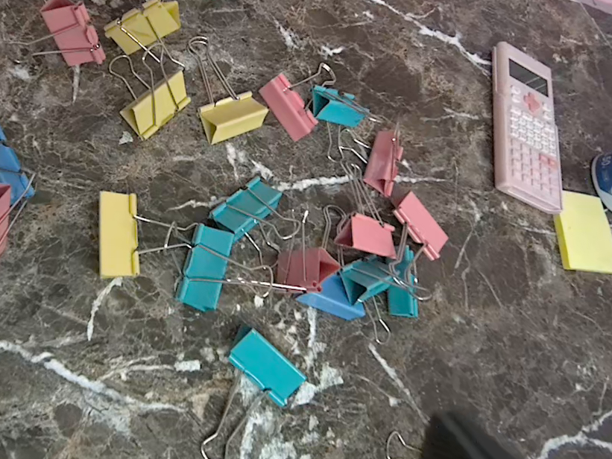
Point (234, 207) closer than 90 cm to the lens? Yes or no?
yes

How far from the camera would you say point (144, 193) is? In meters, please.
It's roughly 0.338 m from the lens.

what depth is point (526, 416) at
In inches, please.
I'd say 20.1 in.

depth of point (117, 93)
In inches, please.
It's about 13.3 in away.

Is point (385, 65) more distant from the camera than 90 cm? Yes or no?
no

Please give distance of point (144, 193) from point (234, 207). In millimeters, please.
About 66 mm apart.

